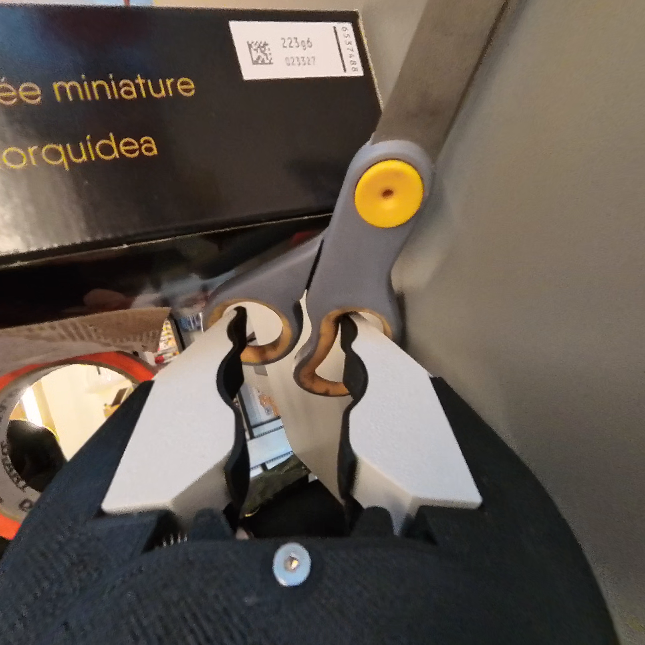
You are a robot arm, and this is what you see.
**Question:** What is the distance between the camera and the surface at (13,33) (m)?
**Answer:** That's 0.071 meters.

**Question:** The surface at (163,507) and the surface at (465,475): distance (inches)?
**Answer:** That's roughly 2.4 inches.

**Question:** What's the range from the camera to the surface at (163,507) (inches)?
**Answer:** Around 2.3 inches.

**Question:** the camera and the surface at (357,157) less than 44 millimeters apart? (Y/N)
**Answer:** N

